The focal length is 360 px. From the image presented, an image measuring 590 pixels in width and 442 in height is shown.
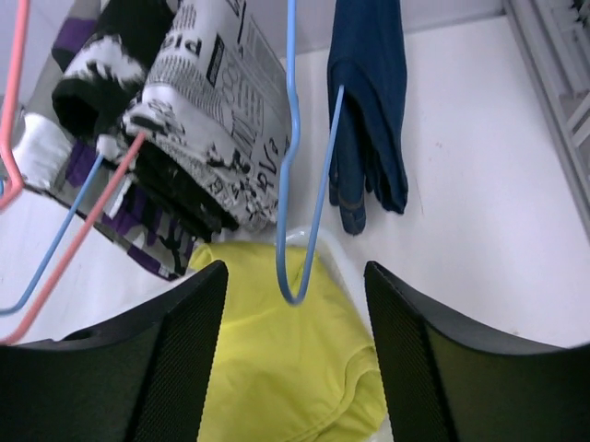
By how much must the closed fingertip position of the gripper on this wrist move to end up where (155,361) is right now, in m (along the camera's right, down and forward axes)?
(-0.029, 0.013, -0.073)

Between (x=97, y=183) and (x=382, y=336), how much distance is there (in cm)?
32.7

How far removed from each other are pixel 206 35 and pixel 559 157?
471 mm

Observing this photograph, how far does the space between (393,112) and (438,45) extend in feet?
1.169

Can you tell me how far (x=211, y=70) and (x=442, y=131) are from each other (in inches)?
14.40

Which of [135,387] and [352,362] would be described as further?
[352,362]

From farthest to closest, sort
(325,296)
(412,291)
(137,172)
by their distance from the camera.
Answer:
1. (325,296)
2. (137,172)
3. (412,291)

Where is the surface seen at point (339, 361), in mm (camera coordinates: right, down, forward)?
(41, 139, 362)

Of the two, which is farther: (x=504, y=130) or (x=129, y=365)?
(x=504, y=130)

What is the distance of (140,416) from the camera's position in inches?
2.82

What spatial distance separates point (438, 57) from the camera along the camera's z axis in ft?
1.930

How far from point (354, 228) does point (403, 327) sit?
0.372 meters

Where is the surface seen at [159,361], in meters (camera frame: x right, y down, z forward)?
(-0.031, 0.031, 0.079)

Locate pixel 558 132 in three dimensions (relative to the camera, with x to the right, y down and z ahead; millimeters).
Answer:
(348, -123, 478)

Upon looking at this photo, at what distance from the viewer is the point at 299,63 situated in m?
0.657

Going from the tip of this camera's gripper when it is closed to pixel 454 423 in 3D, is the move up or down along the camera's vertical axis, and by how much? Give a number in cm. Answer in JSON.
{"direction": "down", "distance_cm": 2.2}

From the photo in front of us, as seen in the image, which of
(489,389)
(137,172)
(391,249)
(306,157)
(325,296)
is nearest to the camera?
(489,389)

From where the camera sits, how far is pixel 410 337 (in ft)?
0.293

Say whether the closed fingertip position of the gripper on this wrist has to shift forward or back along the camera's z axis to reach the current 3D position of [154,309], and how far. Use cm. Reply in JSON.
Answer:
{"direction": "back", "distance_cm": 5.8}

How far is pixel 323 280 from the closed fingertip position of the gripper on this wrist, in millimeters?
268

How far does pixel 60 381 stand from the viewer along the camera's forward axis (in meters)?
0.051

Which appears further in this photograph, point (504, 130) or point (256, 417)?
point (504, 130)

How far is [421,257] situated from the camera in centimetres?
48.1

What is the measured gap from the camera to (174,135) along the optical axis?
271mm

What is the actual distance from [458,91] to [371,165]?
0.967 ft

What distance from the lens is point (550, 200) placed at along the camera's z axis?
466 mm

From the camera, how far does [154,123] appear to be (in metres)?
0.259
